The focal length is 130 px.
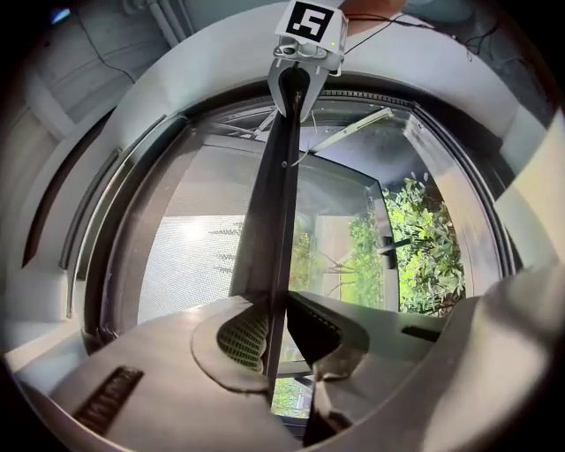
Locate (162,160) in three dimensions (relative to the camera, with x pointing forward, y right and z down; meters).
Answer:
(0.290, -0.343, -0.194)

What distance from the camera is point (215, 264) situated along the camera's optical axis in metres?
0.301

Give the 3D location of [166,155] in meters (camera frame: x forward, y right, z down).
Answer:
(0.298, -0.341, -0.212)

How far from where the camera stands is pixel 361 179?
1.700 ft

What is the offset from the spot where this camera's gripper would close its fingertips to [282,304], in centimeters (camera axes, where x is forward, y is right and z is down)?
(-0.9, -0.6, 1.0)

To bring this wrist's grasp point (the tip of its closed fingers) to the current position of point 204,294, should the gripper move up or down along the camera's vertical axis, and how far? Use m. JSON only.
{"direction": "down", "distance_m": 0.105}

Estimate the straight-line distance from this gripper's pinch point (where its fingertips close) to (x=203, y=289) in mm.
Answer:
265

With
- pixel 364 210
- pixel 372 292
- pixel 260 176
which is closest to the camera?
pixel 260 176

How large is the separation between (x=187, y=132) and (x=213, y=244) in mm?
406

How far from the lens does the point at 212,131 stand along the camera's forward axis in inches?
15.83

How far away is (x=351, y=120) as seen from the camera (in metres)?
0.340

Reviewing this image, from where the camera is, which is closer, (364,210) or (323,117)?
(323,117)

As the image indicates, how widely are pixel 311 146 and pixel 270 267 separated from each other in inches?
19.67

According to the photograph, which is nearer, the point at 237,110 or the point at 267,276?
the point at 267,276

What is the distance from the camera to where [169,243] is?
11.30 inches

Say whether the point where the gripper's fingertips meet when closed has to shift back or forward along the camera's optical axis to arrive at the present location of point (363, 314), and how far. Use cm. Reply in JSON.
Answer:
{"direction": "back", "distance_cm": 5.4}

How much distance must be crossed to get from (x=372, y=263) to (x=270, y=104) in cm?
62.0

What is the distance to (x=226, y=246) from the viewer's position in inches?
12.75

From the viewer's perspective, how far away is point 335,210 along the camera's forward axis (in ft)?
1.499

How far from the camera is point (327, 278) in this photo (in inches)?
14.38

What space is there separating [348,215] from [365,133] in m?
0.315

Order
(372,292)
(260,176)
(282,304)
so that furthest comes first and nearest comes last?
(372,292) → (260,176) → (282,304)

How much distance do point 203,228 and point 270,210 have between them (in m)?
0.286

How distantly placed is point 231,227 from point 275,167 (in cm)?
25.5

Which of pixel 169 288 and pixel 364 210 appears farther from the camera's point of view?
pixel 364 210

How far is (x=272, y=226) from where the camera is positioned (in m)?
0.117

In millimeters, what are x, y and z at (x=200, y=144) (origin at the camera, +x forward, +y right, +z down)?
(416, -304, -313)
